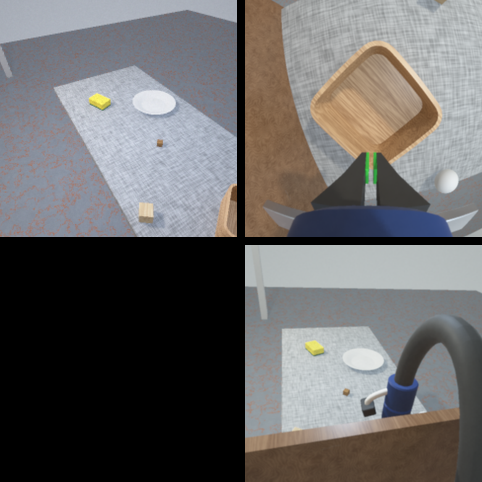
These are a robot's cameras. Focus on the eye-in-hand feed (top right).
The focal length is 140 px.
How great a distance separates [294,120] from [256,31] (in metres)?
0.203

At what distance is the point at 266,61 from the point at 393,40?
24.4cm

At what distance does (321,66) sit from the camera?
252 millimetres

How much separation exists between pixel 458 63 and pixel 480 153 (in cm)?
27.3

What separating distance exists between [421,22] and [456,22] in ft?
0.286

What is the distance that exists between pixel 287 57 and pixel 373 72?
0.195 m

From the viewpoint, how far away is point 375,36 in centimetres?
22.5

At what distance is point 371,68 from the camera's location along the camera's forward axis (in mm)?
244

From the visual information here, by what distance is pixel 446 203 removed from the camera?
4.801ft

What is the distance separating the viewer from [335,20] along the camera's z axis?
8.65 inches

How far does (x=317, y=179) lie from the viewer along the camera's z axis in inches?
12.48

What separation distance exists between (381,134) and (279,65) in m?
0.265

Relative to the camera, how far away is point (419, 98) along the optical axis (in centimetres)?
25.3

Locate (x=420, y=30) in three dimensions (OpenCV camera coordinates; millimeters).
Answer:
(109, -174, 211)

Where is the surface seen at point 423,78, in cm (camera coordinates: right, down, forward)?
(11.8, -7.9, 24.3)

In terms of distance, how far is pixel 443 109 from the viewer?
0.258m

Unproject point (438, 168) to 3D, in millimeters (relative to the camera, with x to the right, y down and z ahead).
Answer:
(199, 136, 308)

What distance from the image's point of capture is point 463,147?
0.929 feet
